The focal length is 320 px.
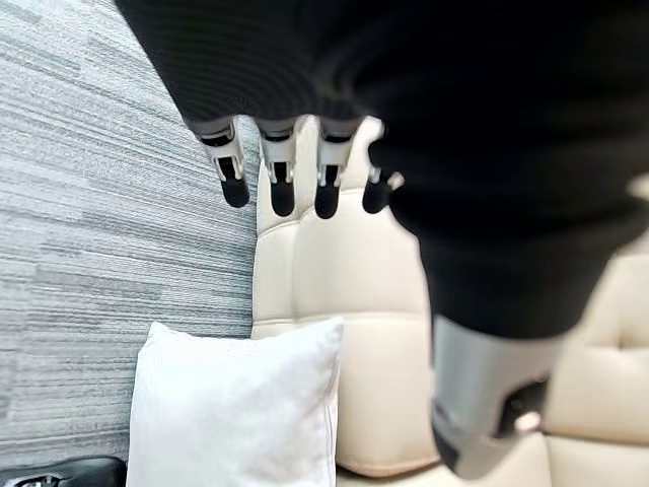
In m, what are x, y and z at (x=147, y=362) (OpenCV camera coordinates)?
(-0.301, 0.165, 0.526)

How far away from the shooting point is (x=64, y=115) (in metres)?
0.661

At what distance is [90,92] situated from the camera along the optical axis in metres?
0.713

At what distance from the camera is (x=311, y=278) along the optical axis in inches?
19.44

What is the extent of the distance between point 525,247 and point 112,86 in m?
0.977

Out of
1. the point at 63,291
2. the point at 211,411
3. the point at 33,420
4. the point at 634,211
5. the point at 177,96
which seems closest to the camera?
the point at 634,211

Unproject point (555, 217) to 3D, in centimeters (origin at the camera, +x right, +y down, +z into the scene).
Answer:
(3.9, -0.8, 5.4)

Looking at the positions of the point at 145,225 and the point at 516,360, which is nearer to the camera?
the point at 516,360

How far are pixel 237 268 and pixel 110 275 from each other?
256 millimetres

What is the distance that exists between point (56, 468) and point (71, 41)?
2.892ft

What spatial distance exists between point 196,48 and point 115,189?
2.446 feet

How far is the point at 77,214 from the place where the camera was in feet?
2.001

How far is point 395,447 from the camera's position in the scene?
405 mm

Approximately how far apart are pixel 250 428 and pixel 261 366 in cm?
6.8

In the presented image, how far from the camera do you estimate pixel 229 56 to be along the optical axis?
6.5 centimetres

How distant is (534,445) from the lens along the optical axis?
573 mm

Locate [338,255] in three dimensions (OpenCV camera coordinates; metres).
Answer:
(0.012, -0.011, 0.478)

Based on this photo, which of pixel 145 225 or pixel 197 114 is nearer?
pixel 197 114

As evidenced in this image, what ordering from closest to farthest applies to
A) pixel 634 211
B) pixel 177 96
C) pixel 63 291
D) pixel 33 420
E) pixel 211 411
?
pixel 634 211, pixel 177 96, pixel 211 411, pixel 33 420, pixel 63 291

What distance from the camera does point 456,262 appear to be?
2.49 inches

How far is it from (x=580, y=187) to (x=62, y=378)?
682mm

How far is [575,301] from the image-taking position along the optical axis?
0.205 ft

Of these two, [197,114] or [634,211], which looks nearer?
[634,211]
